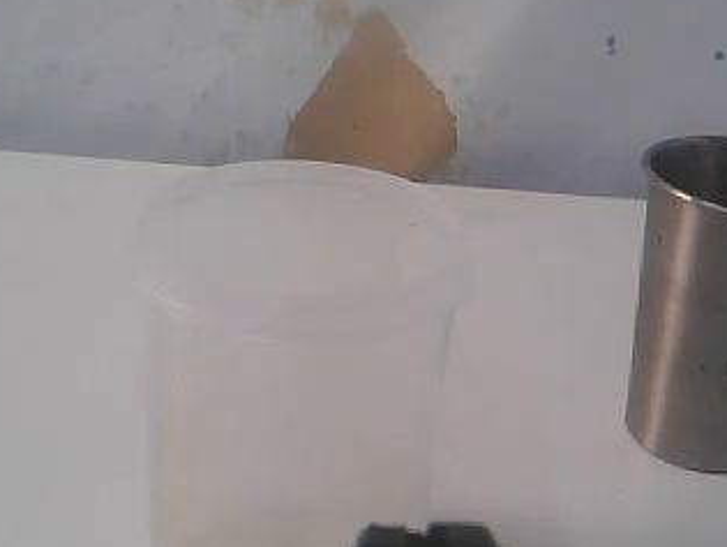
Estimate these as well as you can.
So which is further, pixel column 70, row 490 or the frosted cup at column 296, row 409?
pixel column 70, row 490
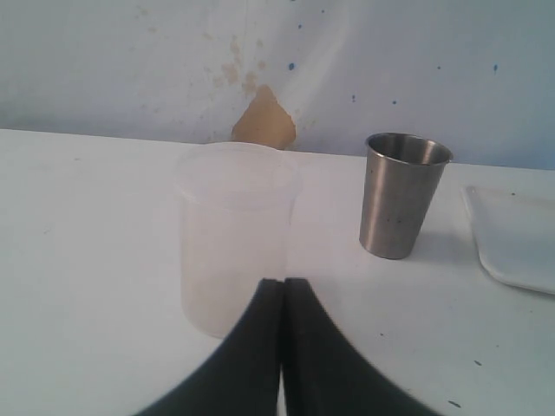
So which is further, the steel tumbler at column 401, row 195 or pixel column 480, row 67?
pixel column 480, row 67
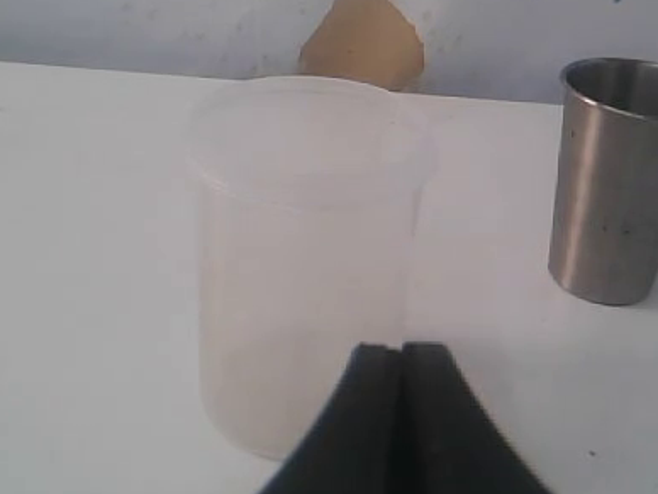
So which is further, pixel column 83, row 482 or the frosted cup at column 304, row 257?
pixel column 83, row 482
